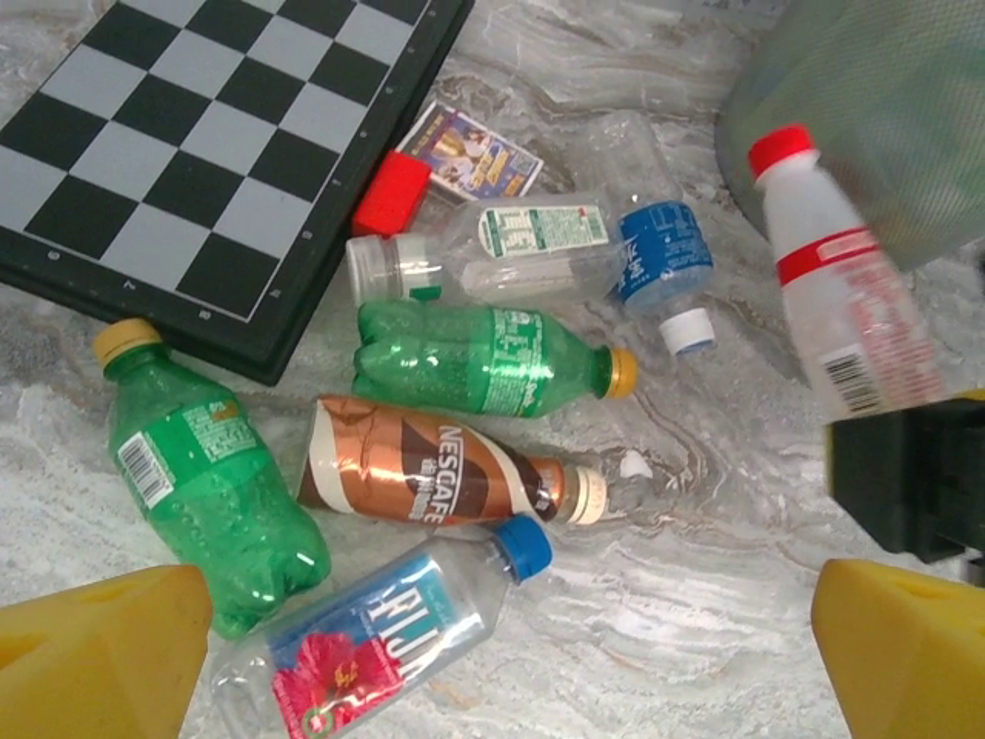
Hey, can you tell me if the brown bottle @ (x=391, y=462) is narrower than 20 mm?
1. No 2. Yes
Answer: 1
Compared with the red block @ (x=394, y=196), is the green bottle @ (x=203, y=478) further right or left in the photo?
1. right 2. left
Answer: 2
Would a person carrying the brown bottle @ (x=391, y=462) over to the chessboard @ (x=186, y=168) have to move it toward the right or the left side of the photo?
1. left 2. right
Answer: 1
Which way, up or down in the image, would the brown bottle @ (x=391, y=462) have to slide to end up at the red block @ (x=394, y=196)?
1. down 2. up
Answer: 2
